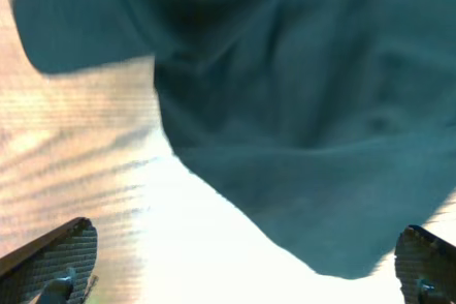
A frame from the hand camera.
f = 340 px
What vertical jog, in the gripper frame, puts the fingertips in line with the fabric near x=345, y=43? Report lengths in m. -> up: 0.034
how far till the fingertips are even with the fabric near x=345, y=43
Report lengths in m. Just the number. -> 0.088
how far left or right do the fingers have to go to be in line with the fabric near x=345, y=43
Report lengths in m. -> right: 0.046
